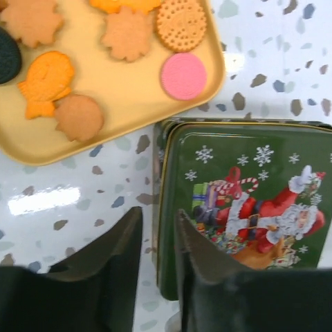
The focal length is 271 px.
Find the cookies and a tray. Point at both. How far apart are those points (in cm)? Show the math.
Cookies: at (128, 33), depth: about 23.4 cm
Tray: at (113, 90), depth: about 25.0 cm
Gap across the image: about 4.8 cm
Depth gap = 25.0 - 23.4 = 1.6 cm
Distance = sqrt(gap across the image^2 + depth gap^2) = sqrt(4.8^2 + 1.6^2) = 5.1 cm
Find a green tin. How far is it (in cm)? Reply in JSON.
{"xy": [258, 200], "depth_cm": 23.1}
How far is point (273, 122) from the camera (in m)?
0.252
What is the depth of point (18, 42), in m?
0.220
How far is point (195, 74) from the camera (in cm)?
25.8
